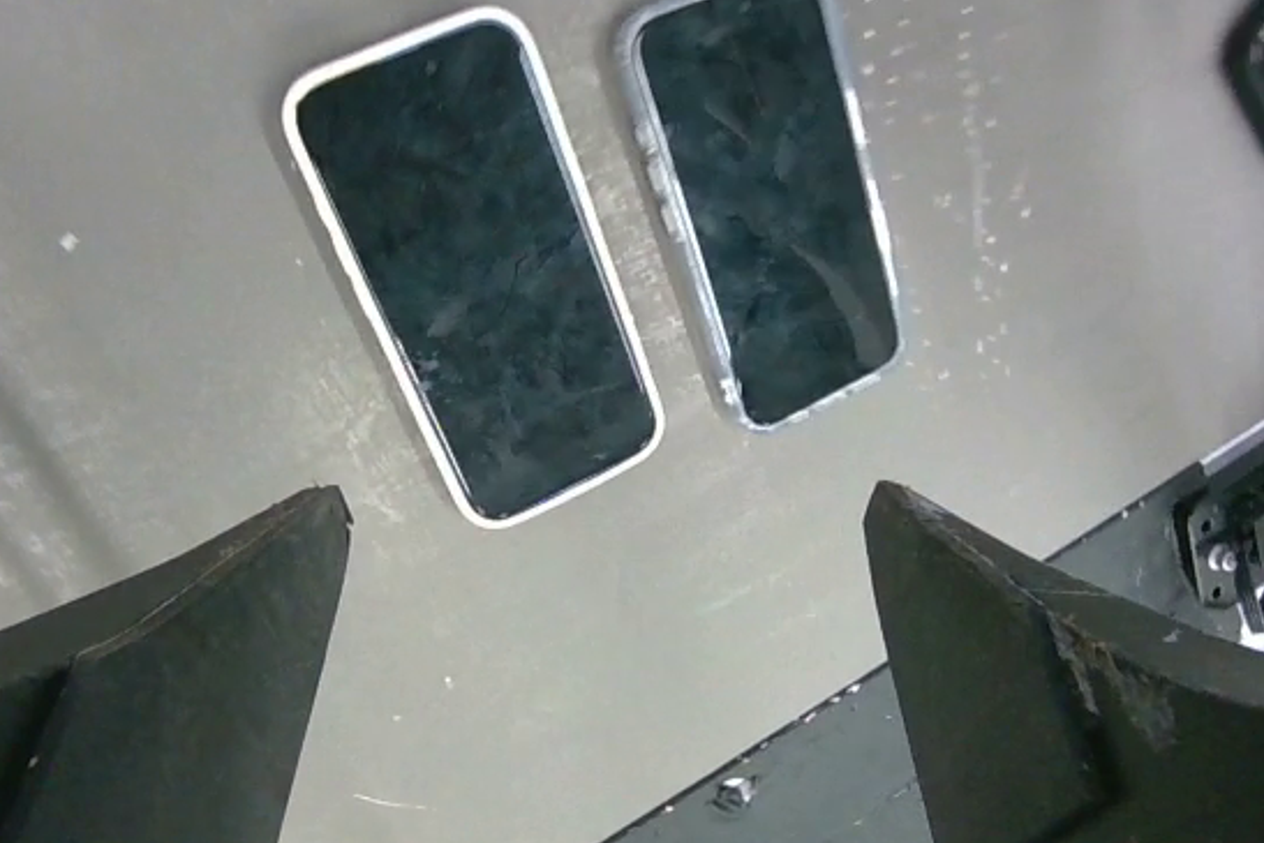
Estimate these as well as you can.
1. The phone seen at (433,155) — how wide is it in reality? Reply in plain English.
Around 7.7 cm, I'd say.
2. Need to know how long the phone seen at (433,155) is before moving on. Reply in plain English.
Roughly 15.2 cm at its longest.
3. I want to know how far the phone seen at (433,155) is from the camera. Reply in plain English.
Approximately 26.2 cm.
